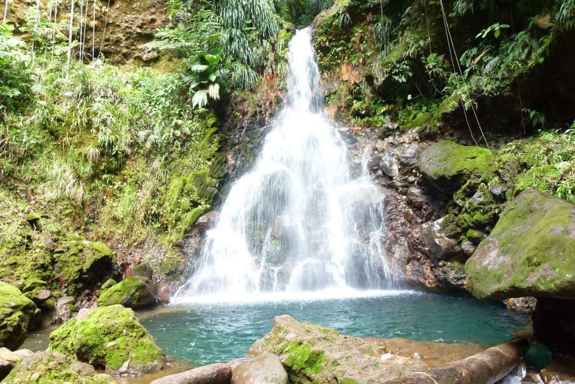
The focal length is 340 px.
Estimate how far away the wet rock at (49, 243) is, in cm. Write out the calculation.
Edge pixels: (48, 235), (48, 251)
Real size ≈ 33.5 cm
Size in the image = 251 − 235 = 16 px
Distance from the camera = focal length × real size / size in the image = 340 × 33.5 / 16 = 711.9 cm
